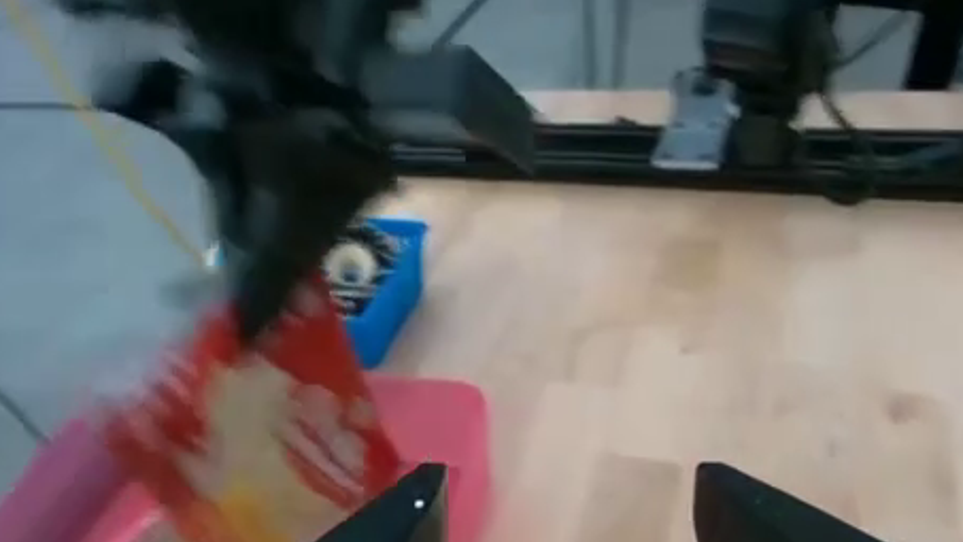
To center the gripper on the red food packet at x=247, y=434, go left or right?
For the red food packet at x=247, y=434, it's left.
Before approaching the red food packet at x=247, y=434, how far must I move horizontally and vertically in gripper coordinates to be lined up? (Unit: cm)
Move the gripper 11.1 cm left and 6.1 cm down.
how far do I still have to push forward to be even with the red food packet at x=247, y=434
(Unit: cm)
14.7 cm in the pointing direction.
